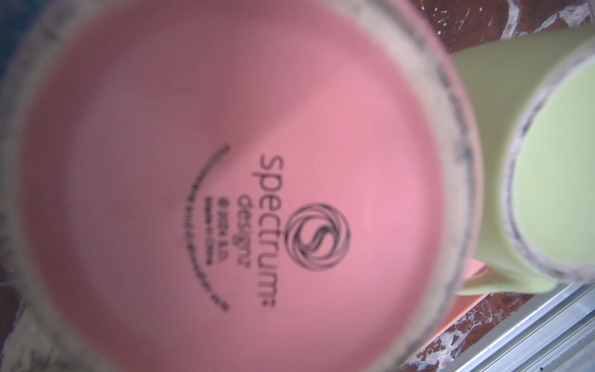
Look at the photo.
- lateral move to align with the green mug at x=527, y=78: right 2.1 in
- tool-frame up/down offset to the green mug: up 3.4 in
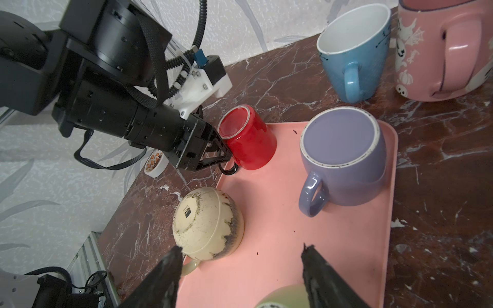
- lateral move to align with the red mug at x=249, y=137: right 0.7 in
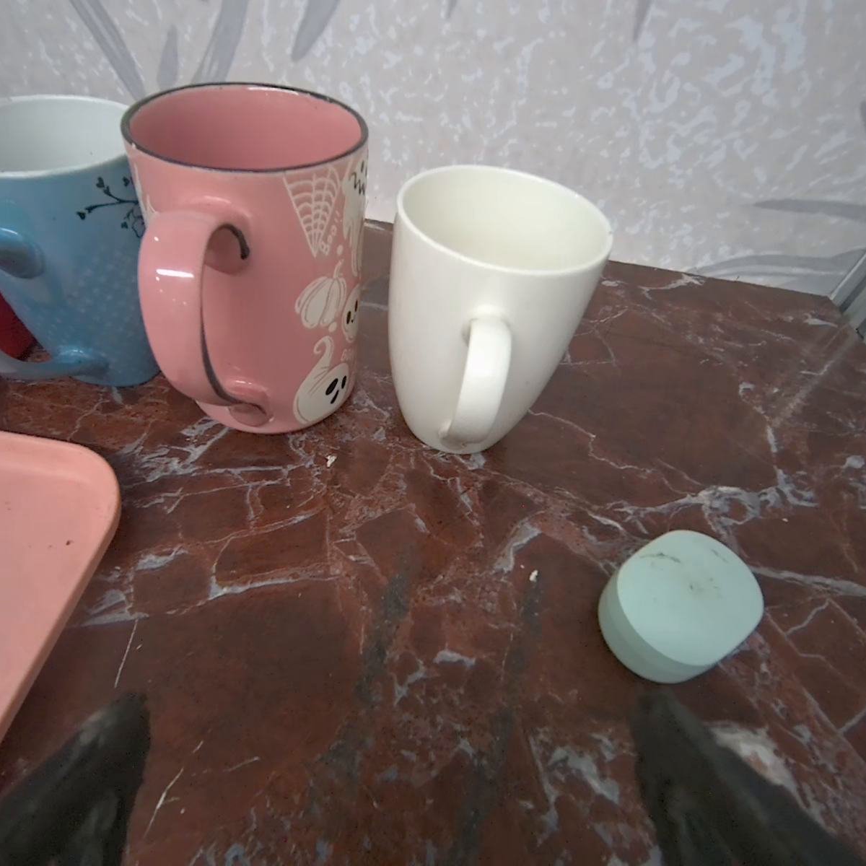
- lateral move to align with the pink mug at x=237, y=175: left 1.7 in
